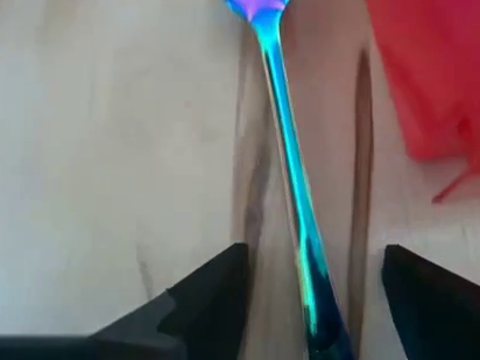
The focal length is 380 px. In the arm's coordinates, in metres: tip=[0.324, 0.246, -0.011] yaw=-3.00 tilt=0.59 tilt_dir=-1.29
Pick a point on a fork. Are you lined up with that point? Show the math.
Fork: pixel (291, 188)
Spot straight below the gripper: (320, 260)
Error right in the picture ≈ -0.007 m
Error up in the picture ≈ 0.020 m
Picture right, in the arm's axes = (cos(yaw), sin(yaw)) = (cos(-3.00), sin(-3.00)) = (-0.990, -0.141)
Picture up, in the arm's axes = (-sin(yaw), cos(yaw)) = (0.141, -0.990)
Move = error right * picture right + error up * picture up = -0.007 * (-0.990, -0.141) + 0.020 * (0.141, -0.990) = (0.010, -0.019) m
New position = tip + move = (0.324, 0.246) + (0.010, -0.019) = (0.334, 0.227) m
Length of the move = sqrt(0.010^2 + (-0.019)^2) = 0.021 m
Lined up (within 0.02 m)? 0.021 >= 0.02, so no
